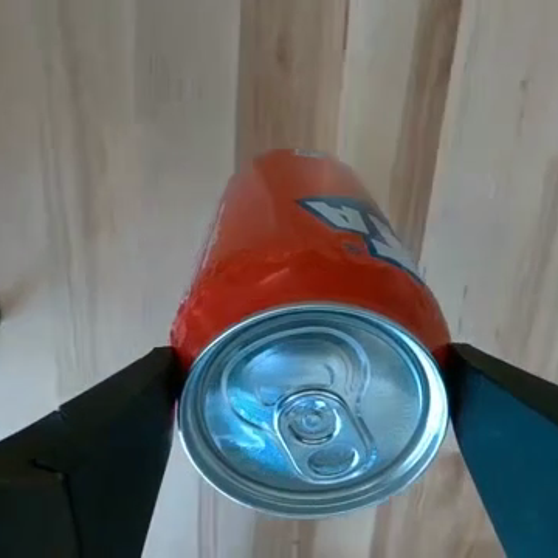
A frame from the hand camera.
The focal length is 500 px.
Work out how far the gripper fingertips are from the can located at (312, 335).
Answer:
Close to 0.6 inches.
